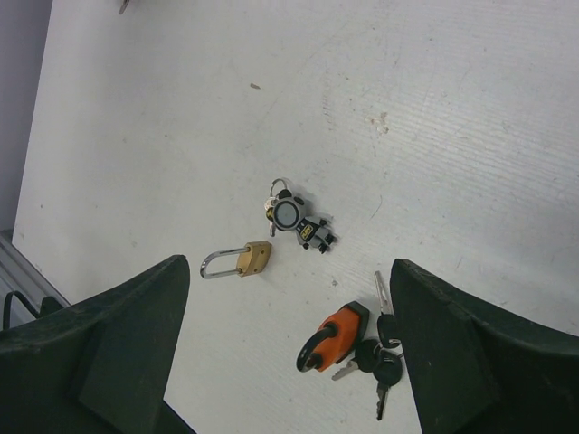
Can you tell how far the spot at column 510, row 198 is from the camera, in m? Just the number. 0.242
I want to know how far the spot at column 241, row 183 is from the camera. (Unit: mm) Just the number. 362
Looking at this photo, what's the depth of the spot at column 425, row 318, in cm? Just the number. 11.0
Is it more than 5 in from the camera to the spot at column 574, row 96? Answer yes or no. Yes.
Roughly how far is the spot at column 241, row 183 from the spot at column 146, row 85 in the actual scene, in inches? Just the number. 6.9
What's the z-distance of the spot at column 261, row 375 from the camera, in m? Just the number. 0.356
